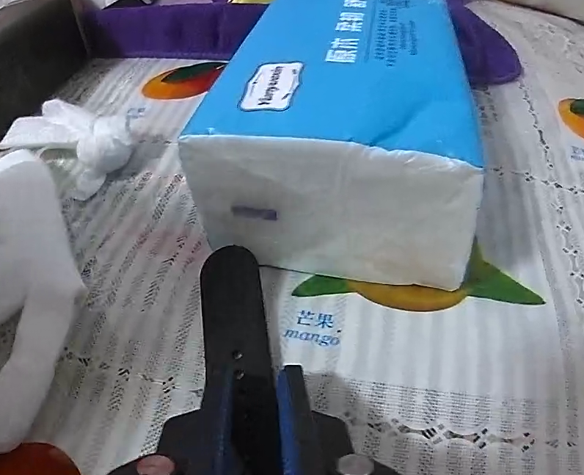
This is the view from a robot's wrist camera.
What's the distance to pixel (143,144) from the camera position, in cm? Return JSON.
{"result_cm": 21.9}
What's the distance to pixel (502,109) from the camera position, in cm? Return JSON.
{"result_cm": 22.2}
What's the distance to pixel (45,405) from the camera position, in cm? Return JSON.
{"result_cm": 12.4}
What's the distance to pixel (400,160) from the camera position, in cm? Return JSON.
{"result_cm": 11.4}
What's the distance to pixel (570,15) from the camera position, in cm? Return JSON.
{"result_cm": 34.9}
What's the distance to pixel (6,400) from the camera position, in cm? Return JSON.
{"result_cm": 11.1}
